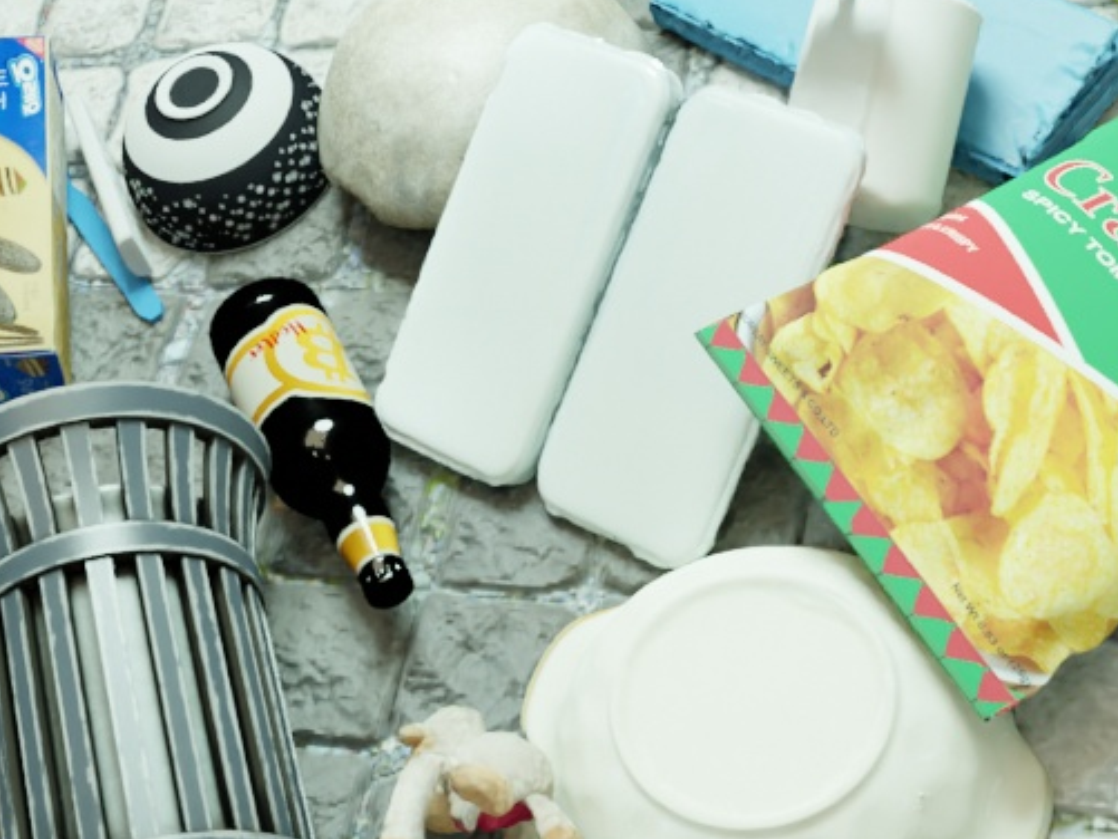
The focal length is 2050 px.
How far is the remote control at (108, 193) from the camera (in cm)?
111.4
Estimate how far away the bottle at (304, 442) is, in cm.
95.6
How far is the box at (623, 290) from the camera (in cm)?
91.5
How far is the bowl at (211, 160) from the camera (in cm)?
109.0
